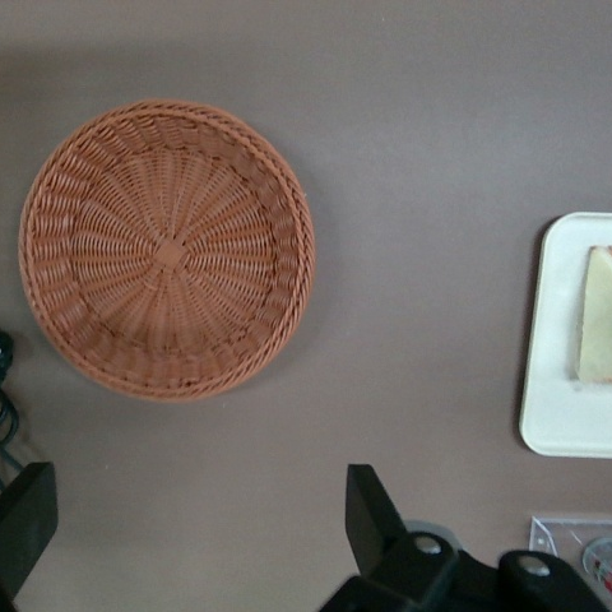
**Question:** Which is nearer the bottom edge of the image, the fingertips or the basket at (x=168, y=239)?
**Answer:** the fingertips

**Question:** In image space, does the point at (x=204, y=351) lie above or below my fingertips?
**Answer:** above

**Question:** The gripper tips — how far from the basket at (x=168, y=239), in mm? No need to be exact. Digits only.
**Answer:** 391

